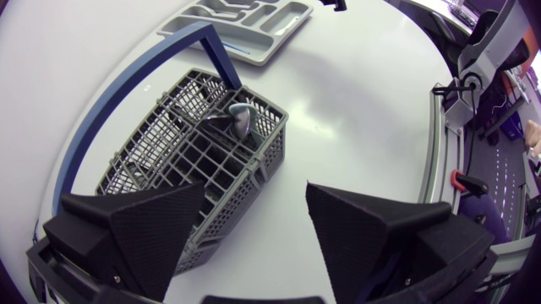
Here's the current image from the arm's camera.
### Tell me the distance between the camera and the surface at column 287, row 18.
Around 17.8 inches.

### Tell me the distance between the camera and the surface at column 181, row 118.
Around 7.6 inches.

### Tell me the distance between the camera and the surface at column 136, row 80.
Around 4.0 inches.

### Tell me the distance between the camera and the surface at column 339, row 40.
Around 15.6 inches.

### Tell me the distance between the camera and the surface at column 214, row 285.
Around 8.4 inches.

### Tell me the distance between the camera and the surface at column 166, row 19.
Around 22.8 inches.

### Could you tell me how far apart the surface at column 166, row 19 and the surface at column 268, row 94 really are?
Around 23.6 inches.

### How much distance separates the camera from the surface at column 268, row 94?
Around 13.5 inches.

